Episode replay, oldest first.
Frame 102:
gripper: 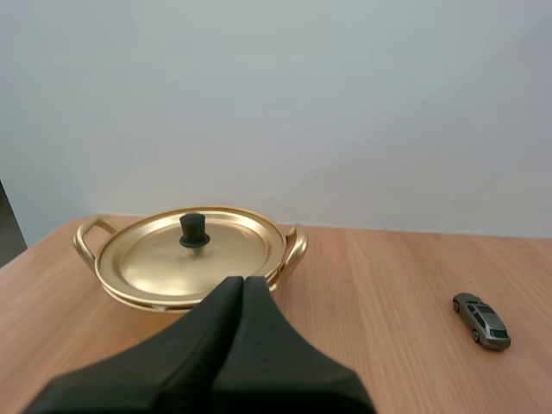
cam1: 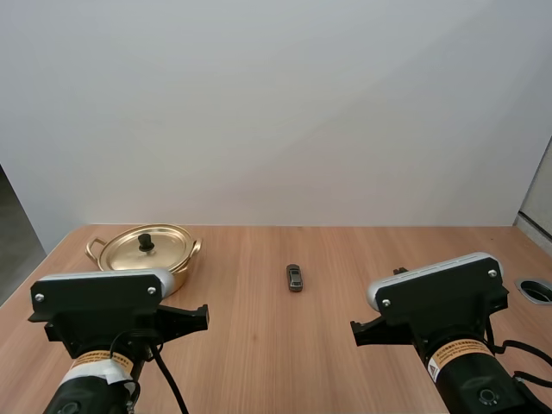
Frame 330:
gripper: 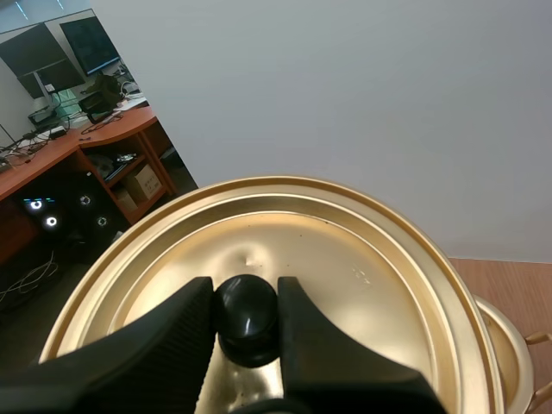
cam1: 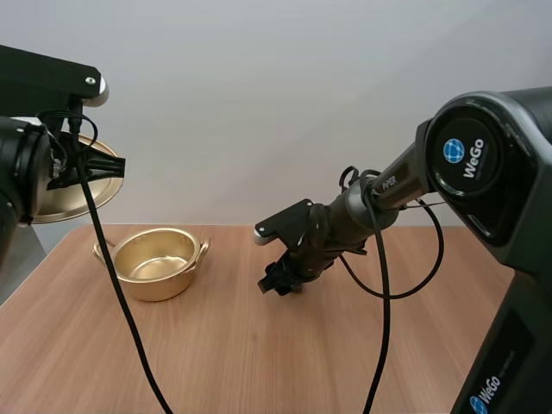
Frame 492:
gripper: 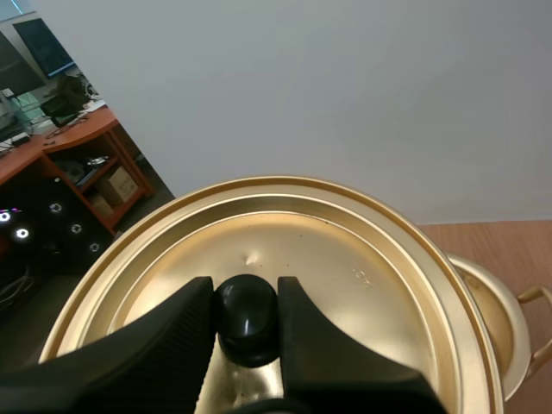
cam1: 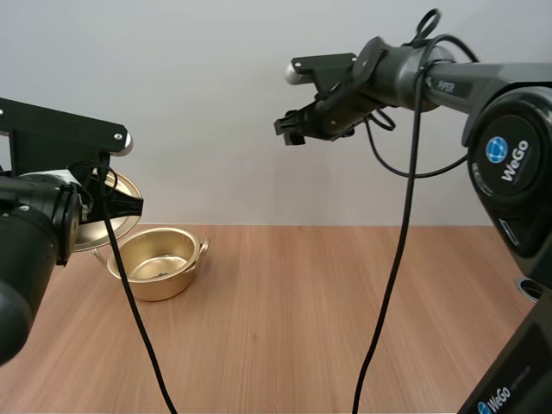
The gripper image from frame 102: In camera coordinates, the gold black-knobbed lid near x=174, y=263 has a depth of 28.2 cm.
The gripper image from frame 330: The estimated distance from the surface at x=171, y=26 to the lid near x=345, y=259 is 37.1 cm.
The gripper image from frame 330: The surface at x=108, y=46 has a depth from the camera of 251.8 cm.
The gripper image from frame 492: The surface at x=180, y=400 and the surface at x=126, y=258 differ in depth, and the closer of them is the surface at x=180, y=400.
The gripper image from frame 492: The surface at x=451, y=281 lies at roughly 13.1 cm from the camera.
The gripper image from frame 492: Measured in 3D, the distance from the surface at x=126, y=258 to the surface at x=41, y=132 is 236.8 cm.
